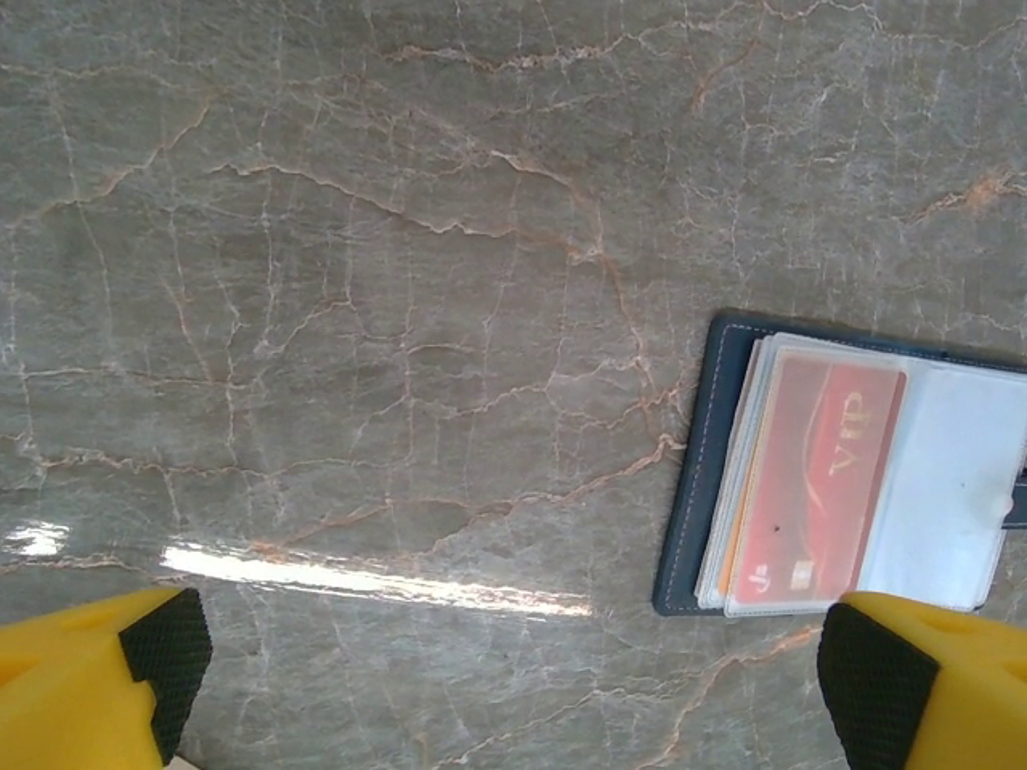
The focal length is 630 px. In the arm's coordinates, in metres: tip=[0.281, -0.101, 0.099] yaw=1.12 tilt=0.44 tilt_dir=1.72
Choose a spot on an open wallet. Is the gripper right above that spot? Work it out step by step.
Open wallet: at (703, 482)
Where the gripper would land: (399, 449)
Gap right in the image ≈ 0.097 m
Gap up in the image ≈ -0.021 m
Image right, in the arm's axes = (cos(yaw), sin(yaw)) = (cos(1.12), sin(1.12)) = (0.436, 0.900)
Image up, in the arm's axes = (-sin(yaw), cos(yaw)) = (-0.900, 0.436)
Move = gap right × image right + gap up × image up = 0.097 × (0.436, 0.900) + (-0.021) × (-0.900, 0.436) = (0.061, 0.078) m
Goal = tip + move = (0.281, -0.101) + (0.061, 0.078) = (0.342, -0.023) m
Length of the move = √(0.061² + 0.078²) = 0.099 m
Lined up (within 0.02 m)? 0.099 ≥ 0.02, so no
